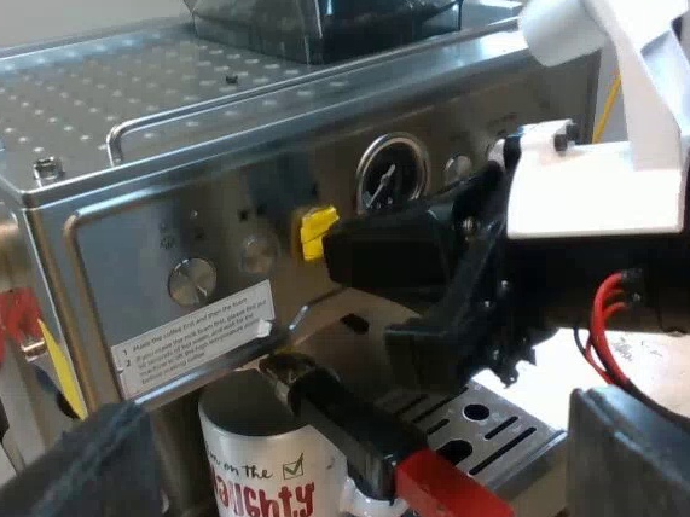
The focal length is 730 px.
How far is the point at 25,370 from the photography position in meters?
0.38

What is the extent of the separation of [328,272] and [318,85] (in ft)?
0.26

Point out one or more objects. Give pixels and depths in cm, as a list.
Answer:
- espresso machine [129,134]: 26.3 cm
- bean hopper [309,15]: 35.6 cm
- metal holder [289,371]: 35.6 cm
- yellow button [315,230]: 30.6 cm
- white mug [262,487]: 39.7 cm

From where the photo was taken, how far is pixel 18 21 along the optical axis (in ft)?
3.36

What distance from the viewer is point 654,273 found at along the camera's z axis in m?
0.24

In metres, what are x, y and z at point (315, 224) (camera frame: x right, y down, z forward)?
(-0.012, -0.014, 0.305)

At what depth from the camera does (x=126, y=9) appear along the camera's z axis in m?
1.08

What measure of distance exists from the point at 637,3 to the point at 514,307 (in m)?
0.10

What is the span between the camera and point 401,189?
0.34m

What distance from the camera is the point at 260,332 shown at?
0.31m

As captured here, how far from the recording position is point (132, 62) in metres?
0.39

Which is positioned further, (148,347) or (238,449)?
(238,449)

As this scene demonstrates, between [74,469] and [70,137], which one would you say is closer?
[74,469]

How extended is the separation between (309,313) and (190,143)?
0.327 feet

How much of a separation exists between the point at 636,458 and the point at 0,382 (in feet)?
1.46

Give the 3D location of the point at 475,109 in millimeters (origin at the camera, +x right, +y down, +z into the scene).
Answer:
(61, -70, 349)

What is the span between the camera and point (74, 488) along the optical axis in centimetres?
8.9

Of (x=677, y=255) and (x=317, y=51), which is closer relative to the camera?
(x=677, y=255)
